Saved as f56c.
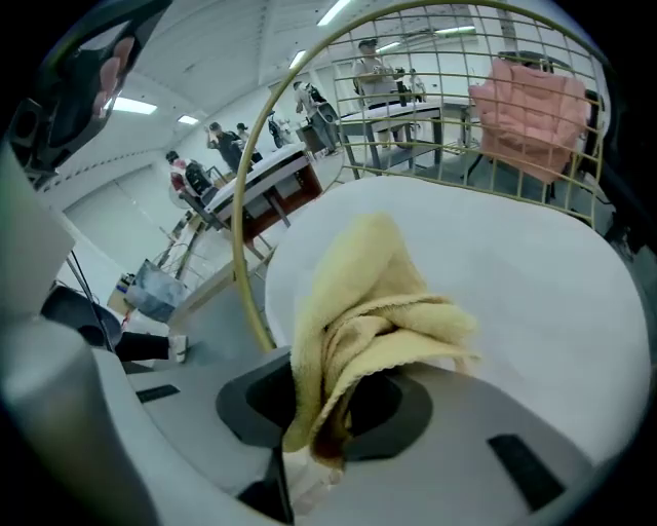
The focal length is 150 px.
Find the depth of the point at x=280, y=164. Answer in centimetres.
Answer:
The point at x=280, y=164 sits 68.5 cm from the camera.
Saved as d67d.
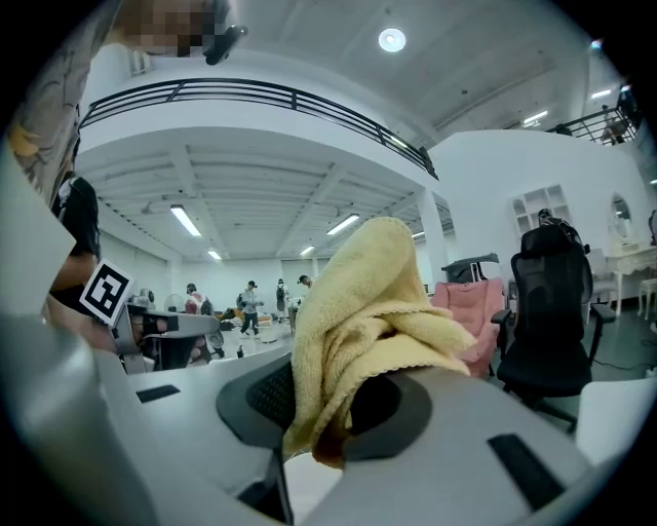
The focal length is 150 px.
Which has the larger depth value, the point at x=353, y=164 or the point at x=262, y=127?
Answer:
In this photo, of the point at x=353, y=164 and the point at x=262, y=127, the more distant one is the point at x=353, y=164.
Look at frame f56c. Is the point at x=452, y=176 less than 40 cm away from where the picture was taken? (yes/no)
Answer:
no
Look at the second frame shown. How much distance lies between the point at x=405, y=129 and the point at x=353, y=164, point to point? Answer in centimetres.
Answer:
From the point at x=405, y=129 to the point at x=353, y=164 it is 393.9 cm.
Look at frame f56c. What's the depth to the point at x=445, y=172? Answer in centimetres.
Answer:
From the lens, the point at x=445, y=172 is about 90.8 cm away.
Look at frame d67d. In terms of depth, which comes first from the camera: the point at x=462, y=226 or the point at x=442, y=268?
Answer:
In the comparison between the point at x=462, y=226 and the point at x=442, y=268, the closer to the camera is the point at x=442, y=268.
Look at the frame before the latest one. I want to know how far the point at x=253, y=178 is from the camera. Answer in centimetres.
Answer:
The point at x=253, y=178 appears at a camera distance of 65.4 cm.
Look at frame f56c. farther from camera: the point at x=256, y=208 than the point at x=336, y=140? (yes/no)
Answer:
no
